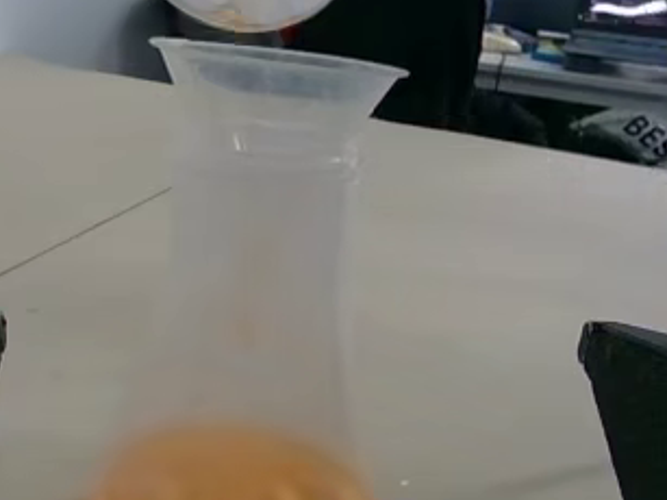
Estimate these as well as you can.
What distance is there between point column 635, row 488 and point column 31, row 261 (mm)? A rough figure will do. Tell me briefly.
approx 382 millimetres
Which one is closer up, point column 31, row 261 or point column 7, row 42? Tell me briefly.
Going with point column 31, row 261.
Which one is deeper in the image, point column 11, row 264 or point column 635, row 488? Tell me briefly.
That would be point column 11, row 264.
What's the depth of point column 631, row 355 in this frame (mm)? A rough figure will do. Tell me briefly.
It's 96 millimetres away.
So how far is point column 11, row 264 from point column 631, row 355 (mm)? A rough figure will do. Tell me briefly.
~376 millimetres
